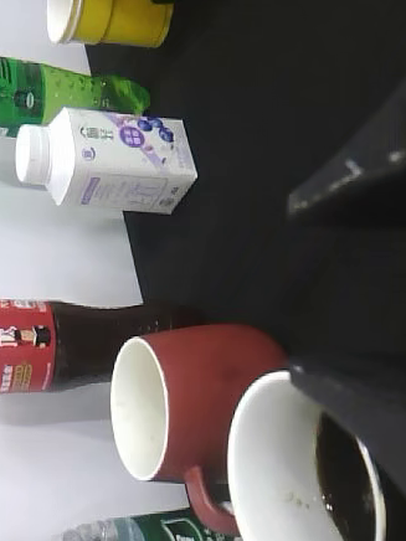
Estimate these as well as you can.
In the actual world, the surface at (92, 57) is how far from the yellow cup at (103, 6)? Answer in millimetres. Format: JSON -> {"answer_mm": 206}
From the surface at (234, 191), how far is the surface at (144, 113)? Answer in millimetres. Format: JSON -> {"answer_mm": 173}
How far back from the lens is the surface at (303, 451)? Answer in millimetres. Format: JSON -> {"answer_mm": 244}
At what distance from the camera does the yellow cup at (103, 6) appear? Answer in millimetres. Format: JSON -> {"answer_mm": 471}
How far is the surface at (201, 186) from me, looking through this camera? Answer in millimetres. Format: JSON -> {"answer_mm": 445}
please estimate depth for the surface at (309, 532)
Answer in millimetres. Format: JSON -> {"answer_mm": 230}
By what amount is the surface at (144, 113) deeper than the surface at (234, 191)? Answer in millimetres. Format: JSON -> {"answer_mm": 133}
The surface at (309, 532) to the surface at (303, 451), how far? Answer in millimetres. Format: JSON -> {"answer_mm": 30}
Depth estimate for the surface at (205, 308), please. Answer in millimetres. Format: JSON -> {"answer_mm": 433}
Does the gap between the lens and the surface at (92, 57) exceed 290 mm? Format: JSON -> {"answer": true}
